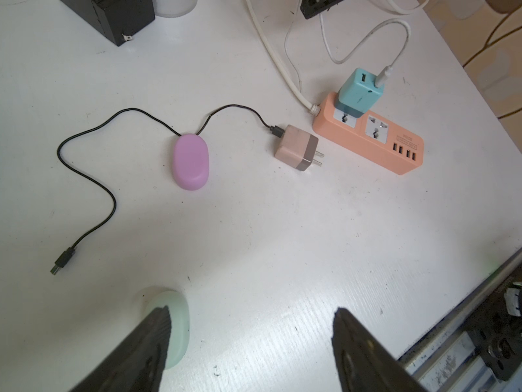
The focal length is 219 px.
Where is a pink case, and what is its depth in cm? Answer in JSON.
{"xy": [190, 165], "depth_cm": 23.6}
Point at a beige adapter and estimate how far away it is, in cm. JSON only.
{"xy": [296, 147], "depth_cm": 27.3}
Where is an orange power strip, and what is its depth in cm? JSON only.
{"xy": [376, 145], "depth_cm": 29.6}
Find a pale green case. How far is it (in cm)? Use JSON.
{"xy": [178, 326], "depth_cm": 21.7}
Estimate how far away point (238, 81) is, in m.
0.31
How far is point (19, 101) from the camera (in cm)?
24.1
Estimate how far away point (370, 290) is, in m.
0.27
